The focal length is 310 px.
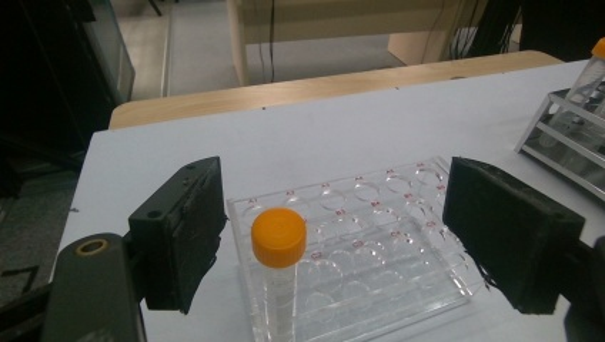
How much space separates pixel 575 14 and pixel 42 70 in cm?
187.0

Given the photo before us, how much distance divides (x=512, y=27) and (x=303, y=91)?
1.361 m

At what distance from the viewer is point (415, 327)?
0.207 meters

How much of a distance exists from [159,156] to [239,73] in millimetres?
1648

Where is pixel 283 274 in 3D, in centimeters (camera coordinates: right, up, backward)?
(-0.8, -4.1, -12.3)

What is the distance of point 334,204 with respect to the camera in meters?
0.193

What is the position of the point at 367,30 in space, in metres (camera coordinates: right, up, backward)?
(0.335, 0.724, -1.588)

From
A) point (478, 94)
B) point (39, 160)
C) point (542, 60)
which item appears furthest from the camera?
point (39, 160)

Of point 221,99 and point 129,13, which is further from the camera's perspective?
point 129,13

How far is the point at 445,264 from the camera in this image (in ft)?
0.551

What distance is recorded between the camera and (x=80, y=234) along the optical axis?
0.254 meters

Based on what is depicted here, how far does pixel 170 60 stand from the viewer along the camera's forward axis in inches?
85.97

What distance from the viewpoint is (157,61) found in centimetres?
216.3

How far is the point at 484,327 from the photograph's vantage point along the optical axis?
0.207 m

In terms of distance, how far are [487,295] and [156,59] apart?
2.454m

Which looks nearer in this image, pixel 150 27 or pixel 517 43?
pixel 517 43

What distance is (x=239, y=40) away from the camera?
153.0 cm
